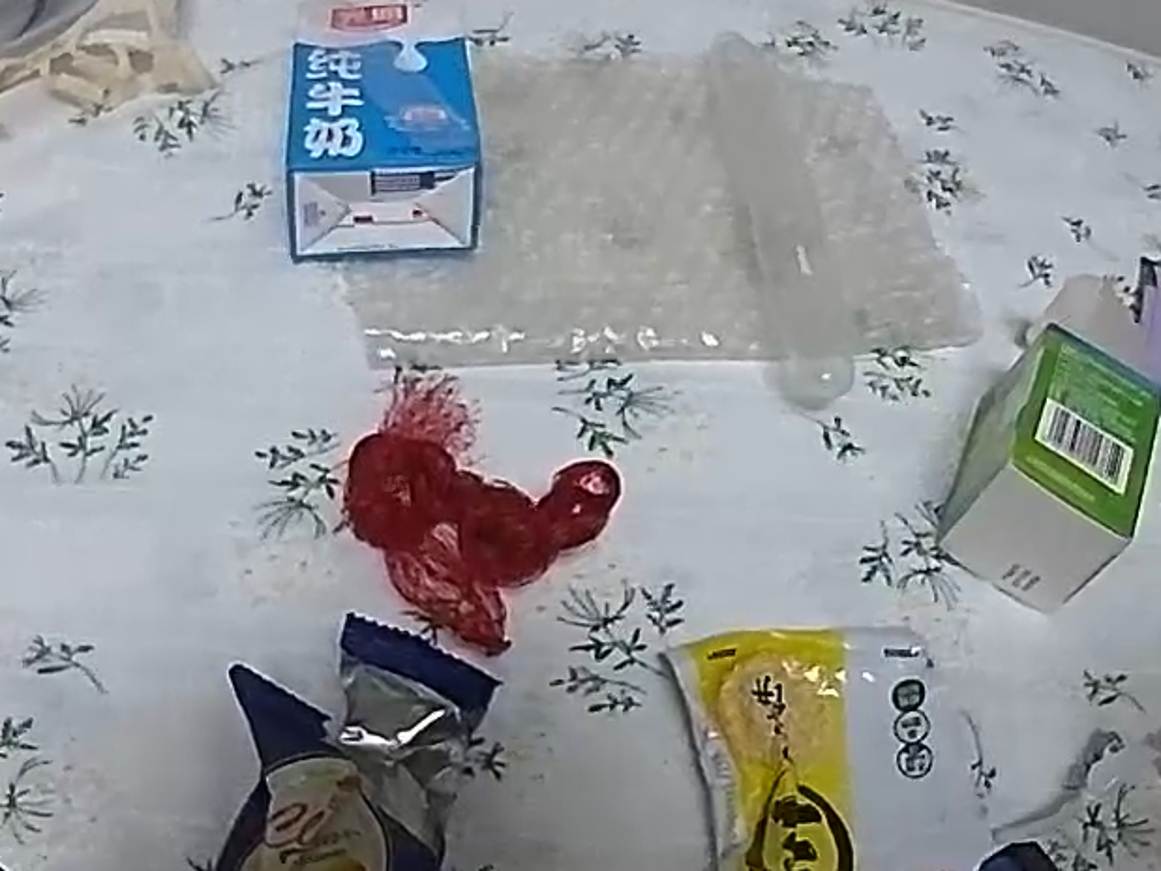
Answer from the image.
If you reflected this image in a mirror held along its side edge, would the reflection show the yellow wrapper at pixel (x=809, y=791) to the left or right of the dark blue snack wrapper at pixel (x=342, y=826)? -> left
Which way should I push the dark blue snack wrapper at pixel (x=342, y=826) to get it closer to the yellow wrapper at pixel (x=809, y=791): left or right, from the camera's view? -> right
